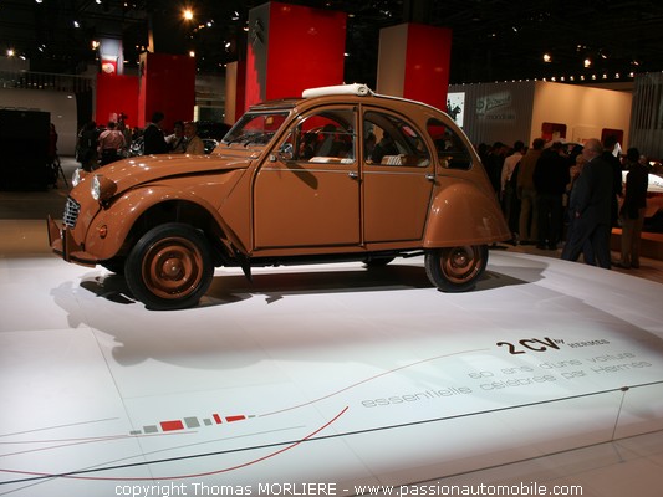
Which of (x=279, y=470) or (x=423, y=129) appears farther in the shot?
(x=423, y=129)

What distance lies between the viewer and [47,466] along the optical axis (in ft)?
9.03

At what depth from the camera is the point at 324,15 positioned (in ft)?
30.8

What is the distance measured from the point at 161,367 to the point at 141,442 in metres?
0.92

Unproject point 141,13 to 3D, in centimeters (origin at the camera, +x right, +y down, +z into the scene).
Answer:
(-801, -992, 2917)

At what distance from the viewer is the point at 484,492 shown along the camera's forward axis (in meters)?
2.78

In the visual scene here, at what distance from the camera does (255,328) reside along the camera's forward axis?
4.70m

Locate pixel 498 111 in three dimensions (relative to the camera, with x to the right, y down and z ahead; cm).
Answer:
(479, -395, 1967)

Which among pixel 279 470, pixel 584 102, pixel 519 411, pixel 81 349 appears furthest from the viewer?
pixel 584 102

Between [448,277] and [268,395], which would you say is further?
[448,277]

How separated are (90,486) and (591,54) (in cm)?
2039

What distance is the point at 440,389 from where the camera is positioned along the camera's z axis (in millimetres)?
3812

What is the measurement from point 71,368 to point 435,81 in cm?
863

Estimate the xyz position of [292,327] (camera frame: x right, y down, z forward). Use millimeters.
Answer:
(-266, 547, 4774)

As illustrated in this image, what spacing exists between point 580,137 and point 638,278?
12539mm

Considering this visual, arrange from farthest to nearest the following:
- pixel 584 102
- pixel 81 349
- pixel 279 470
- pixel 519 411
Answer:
1. pixel 584 102
2. pixel 81 349
3. pixel 519 411
4. pixel 279 470

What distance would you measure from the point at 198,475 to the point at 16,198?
10623 millimetres

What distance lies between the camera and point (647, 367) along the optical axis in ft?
14.5

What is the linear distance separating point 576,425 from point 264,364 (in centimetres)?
174

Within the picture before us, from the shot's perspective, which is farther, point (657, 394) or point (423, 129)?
point (423, 129)

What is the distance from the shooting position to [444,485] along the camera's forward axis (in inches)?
109

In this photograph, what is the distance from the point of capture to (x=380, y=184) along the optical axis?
18.8ft

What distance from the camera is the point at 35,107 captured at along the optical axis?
72.5 feet
